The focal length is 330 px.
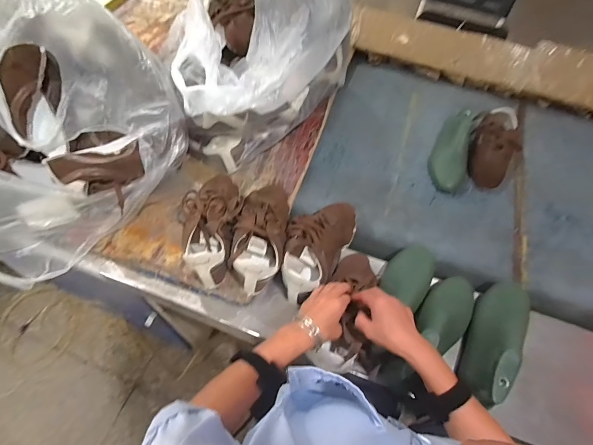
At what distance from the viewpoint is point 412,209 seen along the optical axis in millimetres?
817

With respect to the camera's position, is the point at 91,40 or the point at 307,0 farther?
the point at 91,40

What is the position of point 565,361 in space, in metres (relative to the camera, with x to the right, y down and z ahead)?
(0.498, 0.257, 0.614)

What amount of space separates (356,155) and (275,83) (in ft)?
1.24

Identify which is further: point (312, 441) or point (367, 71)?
point (367, 71)

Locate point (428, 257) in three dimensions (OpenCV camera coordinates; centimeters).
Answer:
(27.5, 7.4, 69.1)

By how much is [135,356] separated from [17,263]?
0.70 m

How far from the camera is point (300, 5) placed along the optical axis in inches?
23.47

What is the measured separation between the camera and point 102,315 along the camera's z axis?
4.016 ft

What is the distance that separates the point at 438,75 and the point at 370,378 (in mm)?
902

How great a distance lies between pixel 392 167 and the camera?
34.71 inches

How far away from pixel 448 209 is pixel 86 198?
773 millimetres

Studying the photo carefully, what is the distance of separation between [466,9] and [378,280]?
1.36m

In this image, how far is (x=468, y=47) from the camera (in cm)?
101.9

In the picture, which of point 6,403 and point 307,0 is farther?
point 6,403

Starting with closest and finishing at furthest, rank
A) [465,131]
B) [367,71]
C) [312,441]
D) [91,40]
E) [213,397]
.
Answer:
[312,441], [213,397], [91,40], [465,131], [367,71]

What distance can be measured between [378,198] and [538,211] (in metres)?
0.42

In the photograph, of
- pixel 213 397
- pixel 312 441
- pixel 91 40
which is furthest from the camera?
pixel 91 40

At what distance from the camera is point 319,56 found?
64.7 centimetres

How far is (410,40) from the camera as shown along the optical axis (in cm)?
108.2

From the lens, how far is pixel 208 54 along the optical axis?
644mm

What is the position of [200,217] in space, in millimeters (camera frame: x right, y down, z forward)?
(-187, -9, 643)

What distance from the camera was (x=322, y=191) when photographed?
823mm
